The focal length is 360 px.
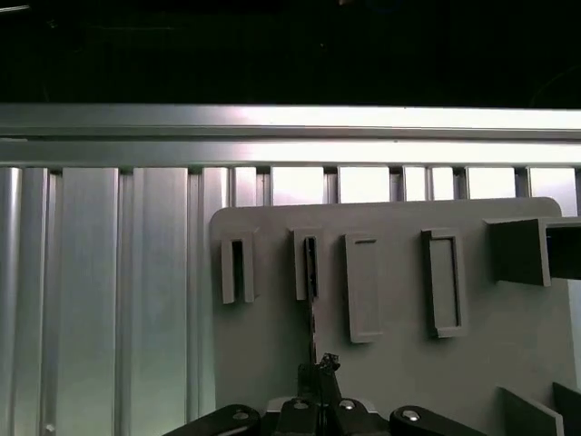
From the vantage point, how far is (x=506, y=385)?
204 millimetres

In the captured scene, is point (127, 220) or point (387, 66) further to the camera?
point (387, 66)

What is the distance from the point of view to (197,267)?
0.668 feet

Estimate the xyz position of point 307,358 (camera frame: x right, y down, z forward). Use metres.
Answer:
(0.010, 0.075, 0.199)

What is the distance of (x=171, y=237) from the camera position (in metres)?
0.204

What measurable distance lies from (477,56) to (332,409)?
46.36 inches

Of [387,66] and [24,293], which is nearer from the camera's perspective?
[24,293]

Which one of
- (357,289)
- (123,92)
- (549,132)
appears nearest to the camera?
(357,289)

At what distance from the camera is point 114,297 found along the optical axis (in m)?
0.200

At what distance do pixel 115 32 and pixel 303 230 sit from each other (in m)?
1.028

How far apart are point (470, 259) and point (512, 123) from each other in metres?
0.090

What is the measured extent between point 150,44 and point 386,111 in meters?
0.945

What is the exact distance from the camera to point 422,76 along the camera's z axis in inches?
39.59

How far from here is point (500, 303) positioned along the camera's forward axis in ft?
0.681

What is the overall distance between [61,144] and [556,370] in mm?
313

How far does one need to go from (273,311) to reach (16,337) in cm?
14.3

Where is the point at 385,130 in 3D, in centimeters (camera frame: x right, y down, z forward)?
(5.8, -5.6, 21.6)

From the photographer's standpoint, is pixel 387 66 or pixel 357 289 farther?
pixel 387 66

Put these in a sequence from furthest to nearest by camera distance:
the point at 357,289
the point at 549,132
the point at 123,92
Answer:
the point at 123,92, the point at 549,132, the point at 357,289

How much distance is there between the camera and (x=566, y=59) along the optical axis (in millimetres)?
1039

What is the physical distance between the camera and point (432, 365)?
20.3 cm

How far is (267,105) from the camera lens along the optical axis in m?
0.211

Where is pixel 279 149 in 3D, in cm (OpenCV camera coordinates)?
(-0.6, -4.3, 21.1)
